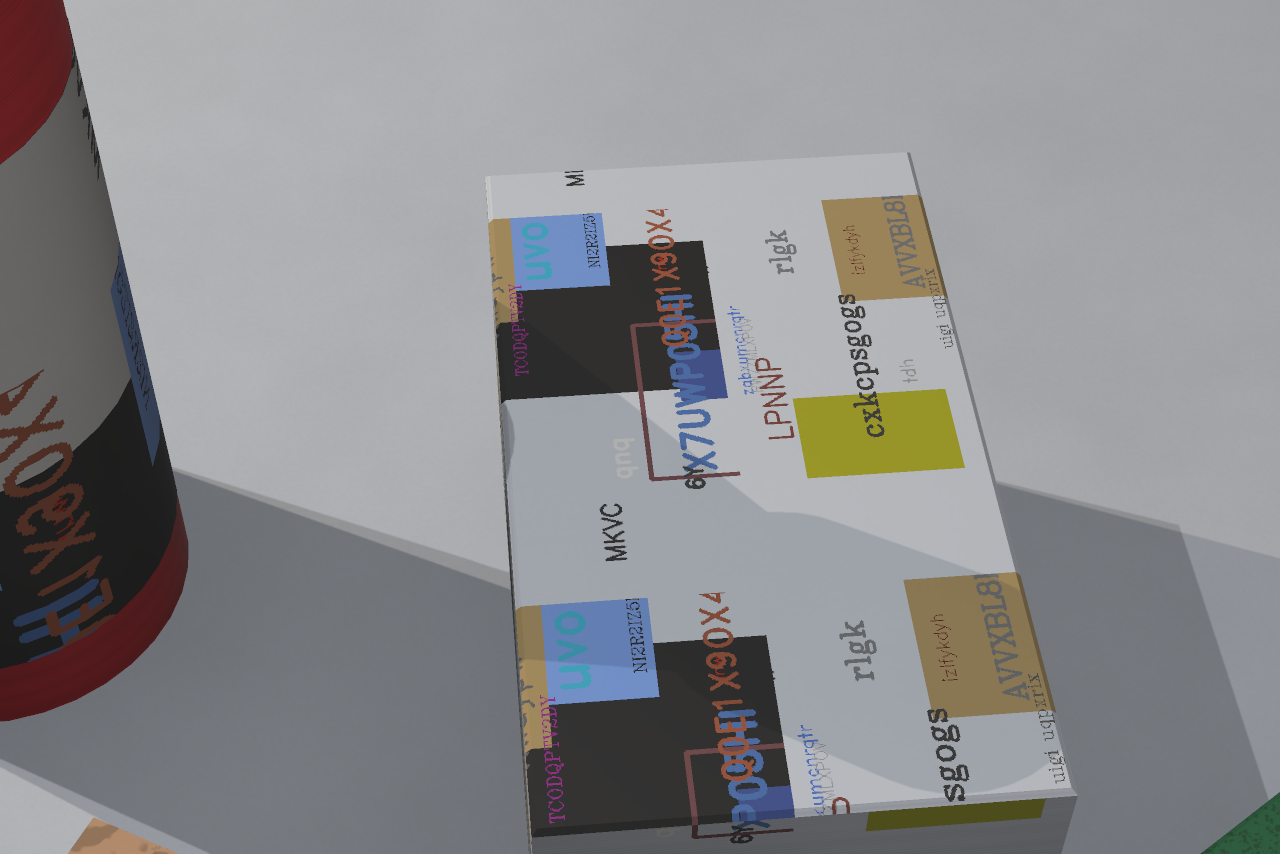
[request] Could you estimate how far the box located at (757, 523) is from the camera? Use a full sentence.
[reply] Seen from the camera, the box located at (757, 523) lies at a depth of 32 cm.
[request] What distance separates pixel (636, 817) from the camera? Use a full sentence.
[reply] From the viewpoint of this photo, pixel (636, 817) is 28 cm away.
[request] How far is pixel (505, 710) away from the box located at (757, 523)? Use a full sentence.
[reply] Taking depth into account, pixel (505, 710) and the box located at (757, 523) are 9 cm apart.
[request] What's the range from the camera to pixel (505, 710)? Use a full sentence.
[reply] The depth of pixel (505, 710) is 39 cm.
